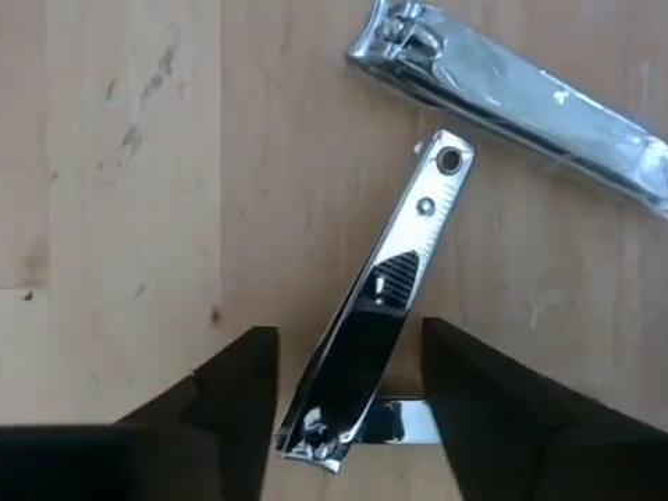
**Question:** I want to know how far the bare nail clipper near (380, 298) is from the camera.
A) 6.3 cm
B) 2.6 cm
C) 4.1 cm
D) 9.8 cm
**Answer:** D

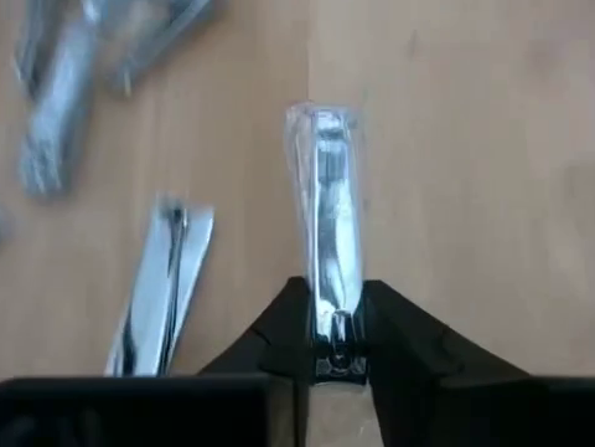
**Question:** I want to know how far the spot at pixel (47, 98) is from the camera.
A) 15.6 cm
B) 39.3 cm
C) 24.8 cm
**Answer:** A

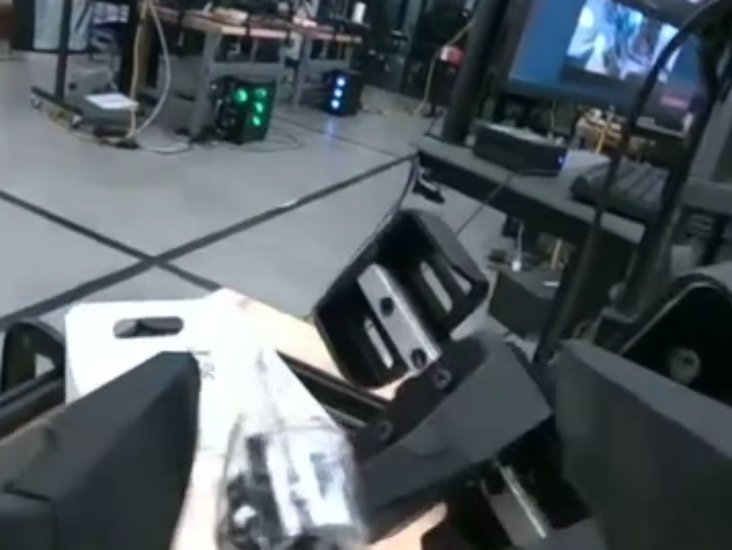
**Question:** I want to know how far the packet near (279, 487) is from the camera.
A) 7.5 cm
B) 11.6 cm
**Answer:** B

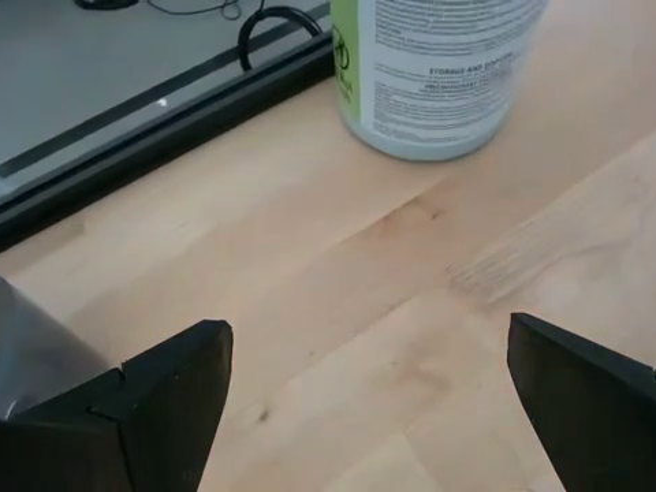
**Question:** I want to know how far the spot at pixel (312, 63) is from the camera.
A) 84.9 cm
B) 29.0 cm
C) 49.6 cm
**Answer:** B

